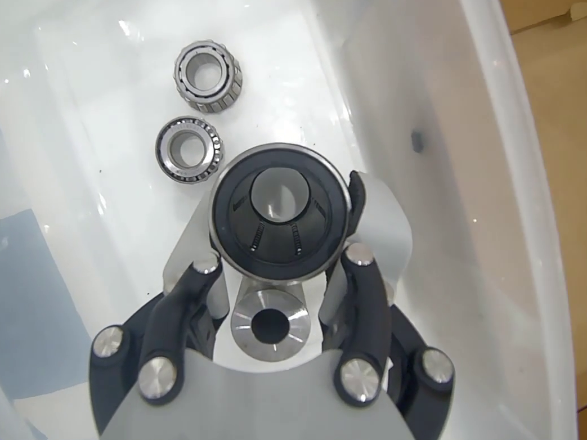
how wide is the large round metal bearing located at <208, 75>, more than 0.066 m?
no

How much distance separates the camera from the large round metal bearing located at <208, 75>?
152 mm

